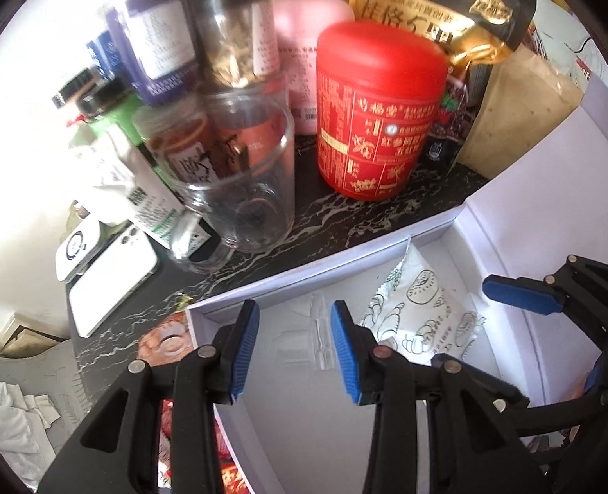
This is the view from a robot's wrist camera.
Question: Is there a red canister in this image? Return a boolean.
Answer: True

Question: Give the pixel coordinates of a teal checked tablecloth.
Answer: The camera can't see the teal checked tablecloth from here.

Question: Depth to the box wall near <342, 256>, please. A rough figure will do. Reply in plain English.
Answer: Somewhere near 15 cm.

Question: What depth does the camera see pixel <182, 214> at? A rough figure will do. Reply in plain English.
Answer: The camera is 13 cm from pixel <182, 214>.

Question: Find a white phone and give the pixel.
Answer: <108, 280>

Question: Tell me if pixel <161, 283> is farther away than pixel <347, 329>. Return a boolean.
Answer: True

